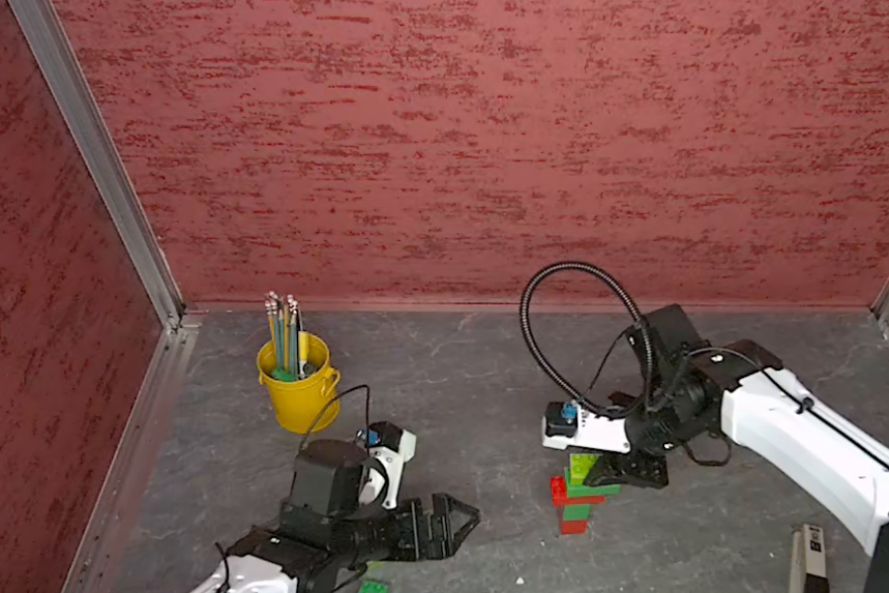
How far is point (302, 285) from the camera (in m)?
1.236
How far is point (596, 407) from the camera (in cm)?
77.1
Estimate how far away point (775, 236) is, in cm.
115.0
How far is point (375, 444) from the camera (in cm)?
79.8
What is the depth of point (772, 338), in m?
1.201
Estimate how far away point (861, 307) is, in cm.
127.6
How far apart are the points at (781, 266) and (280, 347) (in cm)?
78.0
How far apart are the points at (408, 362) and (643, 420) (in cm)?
49.2
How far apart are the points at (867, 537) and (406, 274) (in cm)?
84.0
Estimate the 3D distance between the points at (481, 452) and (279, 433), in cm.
29.5
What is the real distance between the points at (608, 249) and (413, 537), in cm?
59.6
